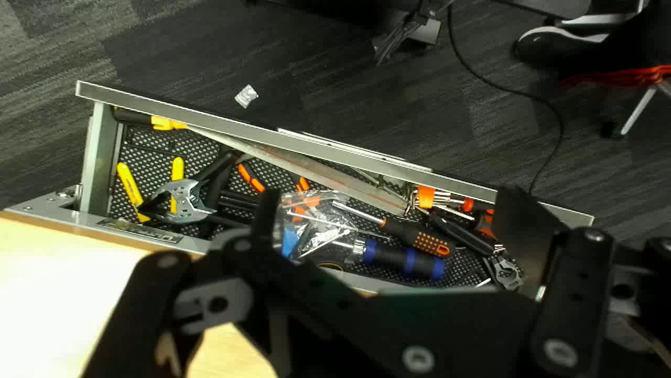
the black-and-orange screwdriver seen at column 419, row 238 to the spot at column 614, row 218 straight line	1.24 m
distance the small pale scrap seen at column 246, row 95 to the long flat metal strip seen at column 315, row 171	0.86 m
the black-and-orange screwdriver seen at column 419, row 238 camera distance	0.55 m
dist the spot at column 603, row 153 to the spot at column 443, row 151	0.57 m
